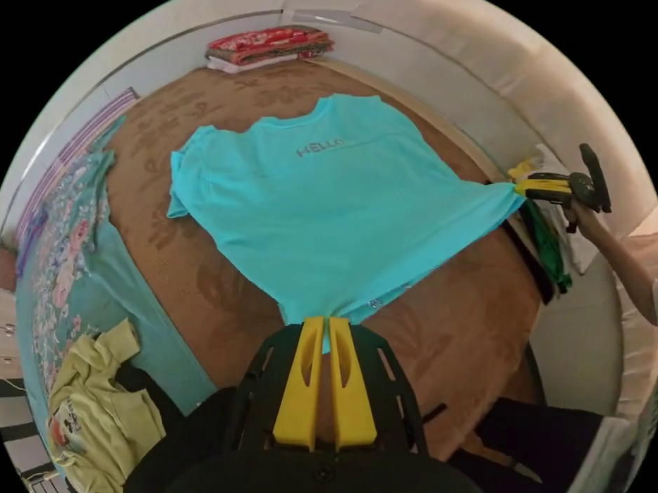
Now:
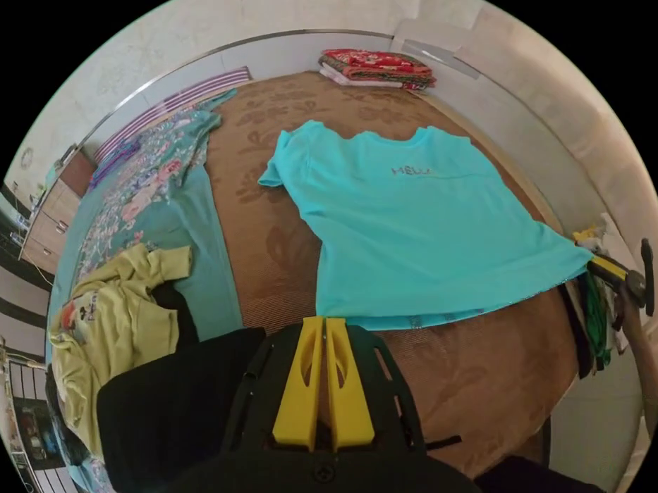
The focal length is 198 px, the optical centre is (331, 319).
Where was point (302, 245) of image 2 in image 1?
[236, 276]
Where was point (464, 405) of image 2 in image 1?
[440, 374]
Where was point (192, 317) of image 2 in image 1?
[164, 391]
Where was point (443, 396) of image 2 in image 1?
[418, 374]
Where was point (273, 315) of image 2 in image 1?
[236, 361]
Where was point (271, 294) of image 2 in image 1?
[224, 340]
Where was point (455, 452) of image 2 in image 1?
[445, 419]
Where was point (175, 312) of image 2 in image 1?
[145, 391]
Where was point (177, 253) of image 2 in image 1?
[119, 330]
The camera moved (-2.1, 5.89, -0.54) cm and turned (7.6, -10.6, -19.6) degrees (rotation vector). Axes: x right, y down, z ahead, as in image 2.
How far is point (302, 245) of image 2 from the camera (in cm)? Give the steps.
In image 1: (236, 276)
Lens distortion: too large to triangulate
Depth by eye ≈ 30.7 cm
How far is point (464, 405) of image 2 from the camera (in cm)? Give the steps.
In image 1: (440, 374)
Lens distortion: too large to triangulate
Depth by eye ≈ 24.7 cm
